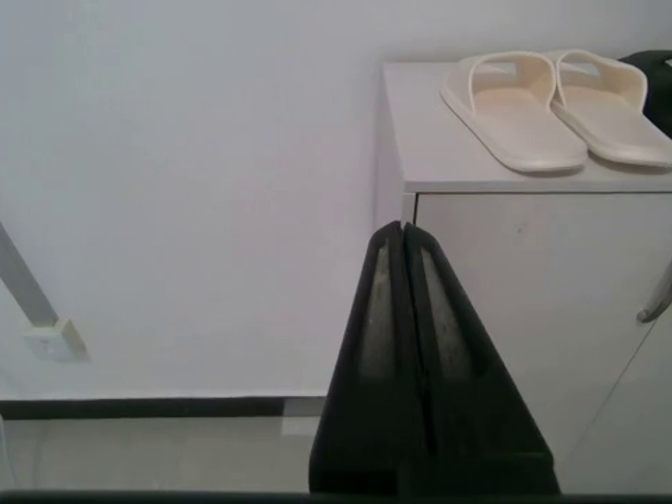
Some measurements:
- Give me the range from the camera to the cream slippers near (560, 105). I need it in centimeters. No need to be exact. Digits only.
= 32
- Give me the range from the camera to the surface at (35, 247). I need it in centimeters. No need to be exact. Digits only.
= 60
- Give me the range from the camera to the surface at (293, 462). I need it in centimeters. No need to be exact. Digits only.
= 78
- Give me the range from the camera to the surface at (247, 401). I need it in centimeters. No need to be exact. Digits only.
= 80
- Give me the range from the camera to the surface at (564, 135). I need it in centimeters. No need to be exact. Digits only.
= 29
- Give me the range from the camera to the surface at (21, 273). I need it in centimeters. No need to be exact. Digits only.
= 62
